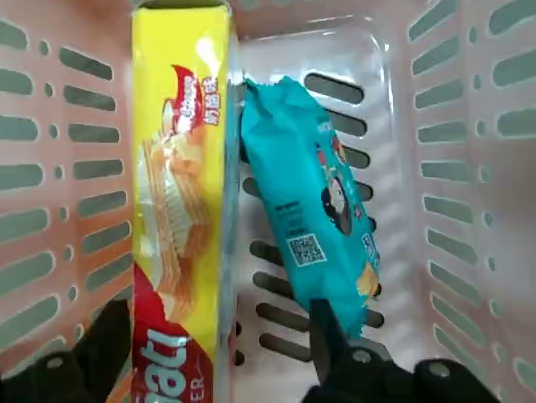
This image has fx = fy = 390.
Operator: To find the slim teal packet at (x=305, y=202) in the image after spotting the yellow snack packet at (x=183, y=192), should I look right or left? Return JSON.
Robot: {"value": "right"}
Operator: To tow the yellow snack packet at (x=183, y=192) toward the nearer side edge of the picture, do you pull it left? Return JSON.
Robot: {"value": "yes"}
